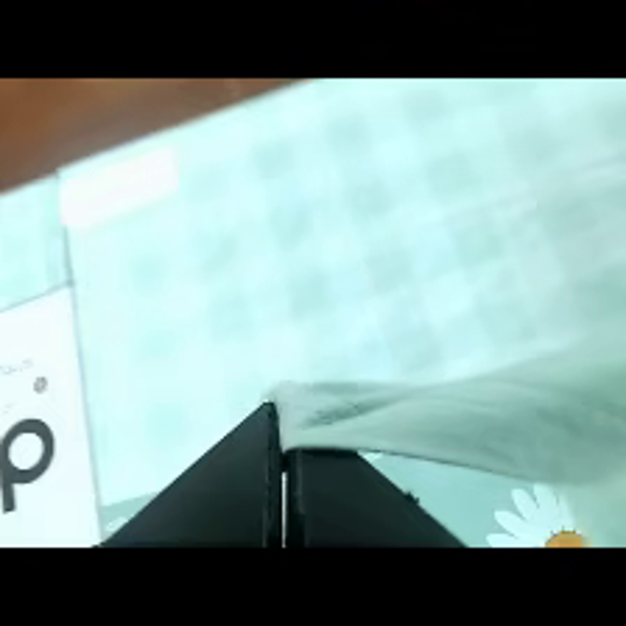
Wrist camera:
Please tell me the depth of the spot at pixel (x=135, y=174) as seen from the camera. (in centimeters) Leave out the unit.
71.9
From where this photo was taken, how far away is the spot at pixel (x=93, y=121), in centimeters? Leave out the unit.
75.6
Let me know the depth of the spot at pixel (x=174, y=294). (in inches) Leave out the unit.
26.0
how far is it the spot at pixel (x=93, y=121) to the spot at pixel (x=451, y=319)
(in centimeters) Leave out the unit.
46.0
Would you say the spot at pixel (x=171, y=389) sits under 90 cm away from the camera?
yes
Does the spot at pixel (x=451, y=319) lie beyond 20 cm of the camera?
yes
